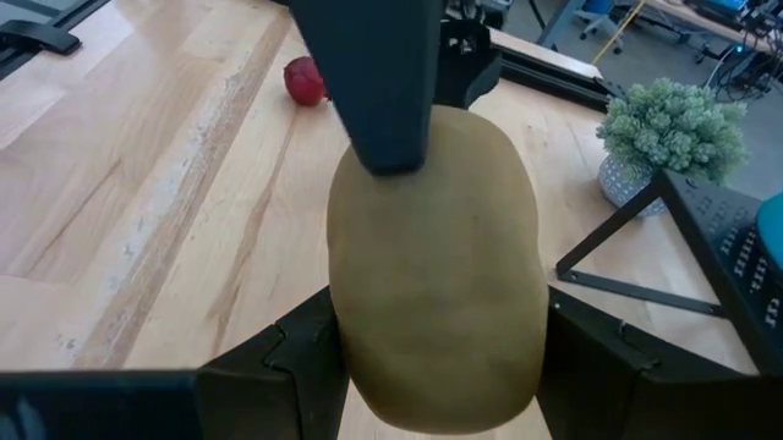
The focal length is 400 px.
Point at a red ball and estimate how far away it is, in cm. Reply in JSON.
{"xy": [306, 89], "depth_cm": 40.7}
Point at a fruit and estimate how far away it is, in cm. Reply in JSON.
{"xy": [438, 281], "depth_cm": 7.4}
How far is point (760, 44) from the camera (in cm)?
206.4
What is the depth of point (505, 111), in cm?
55.7
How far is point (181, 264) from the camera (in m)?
0.275
